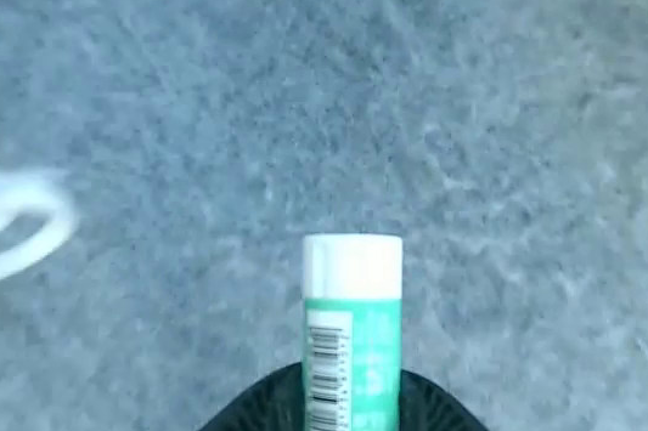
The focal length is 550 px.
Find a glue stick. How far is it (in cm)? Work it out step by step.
Position in the image: (350, 351)
Endpoints: (305, 402), (397, 403)
Apparent size = √((397 - 305)² + (403 - 402)²) = 92 px
True size ≈ 2.0 cm
Distance = focal length × true size / apparent size = 550 × 2.0 / 92 = 12.0 cm
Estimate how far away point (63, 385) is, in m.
0.181
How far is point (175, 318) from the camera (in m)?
0.174
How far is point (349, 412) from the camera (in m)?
0.112
